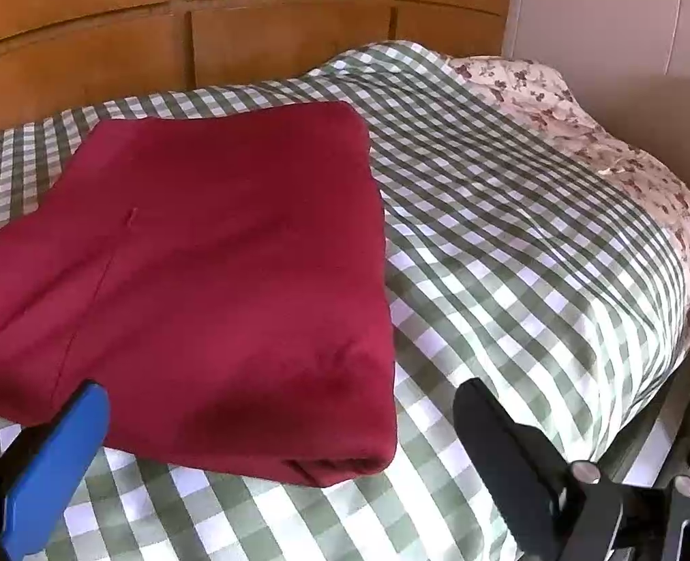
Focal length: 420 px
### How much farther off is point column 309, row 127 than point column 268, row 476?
4.9 in

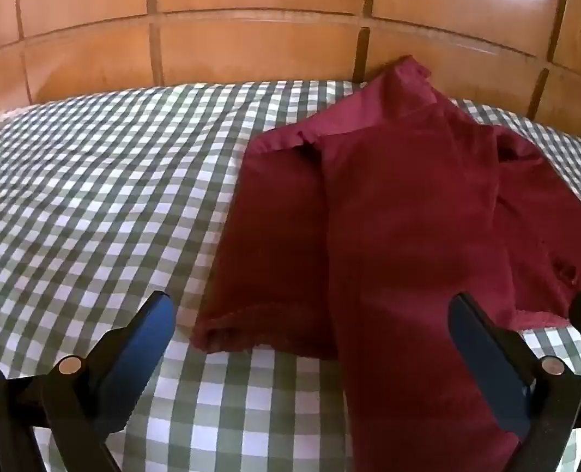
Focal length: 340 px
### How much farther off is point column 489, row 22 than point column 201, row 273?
6.2 in

